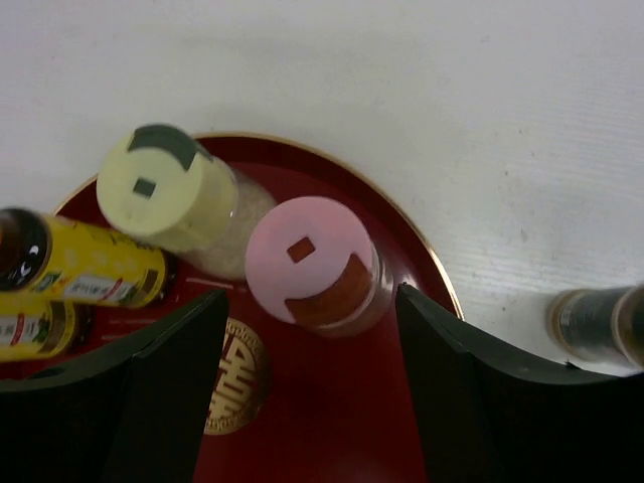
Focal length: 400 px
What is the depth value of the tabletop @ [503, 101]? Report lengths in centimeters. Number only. 25.3
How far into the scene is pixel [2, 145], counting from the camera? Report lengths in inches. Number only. 12.2
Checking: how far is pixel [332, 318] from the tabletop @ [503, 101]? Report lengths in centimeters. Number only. 20.0
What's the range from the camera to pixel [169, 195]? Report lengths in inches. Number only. 6.0
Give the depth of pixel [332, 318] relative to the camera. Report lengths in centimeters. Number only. 13.9
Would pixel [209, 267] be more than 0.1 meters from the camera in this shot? yes
